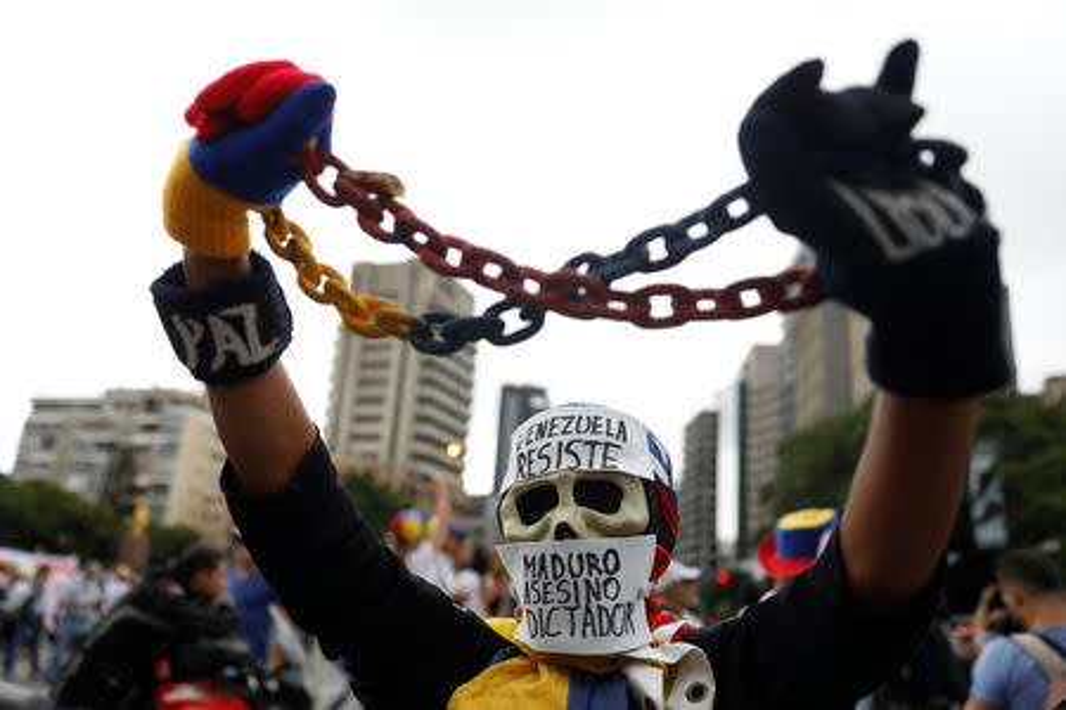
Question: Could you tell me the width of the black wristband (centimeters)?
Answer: 9

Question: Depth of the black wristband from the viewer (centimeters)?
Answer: 86

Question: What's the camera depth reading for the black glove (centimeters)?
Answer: 70

